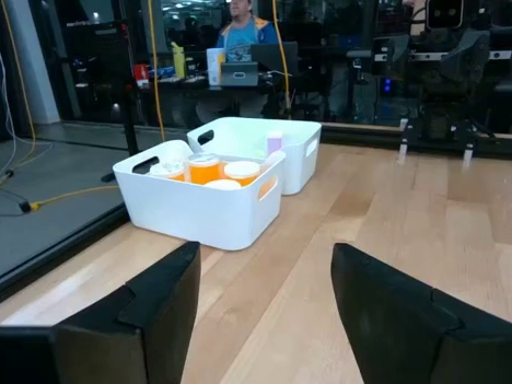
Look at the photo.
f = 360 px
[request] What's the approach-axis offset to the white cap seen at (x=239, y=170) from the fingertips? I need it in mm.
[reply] 345 millimeters
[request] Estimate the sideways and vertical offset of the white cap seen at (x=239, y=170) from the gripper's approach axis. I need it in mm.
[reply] left by 8 millimeters; down by 64 millimeters
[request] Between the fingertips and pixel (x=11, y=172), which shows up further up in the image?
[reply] pixel (x=11, y=172)
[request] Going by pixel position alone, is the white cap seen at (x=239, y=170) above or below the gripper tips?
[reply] above
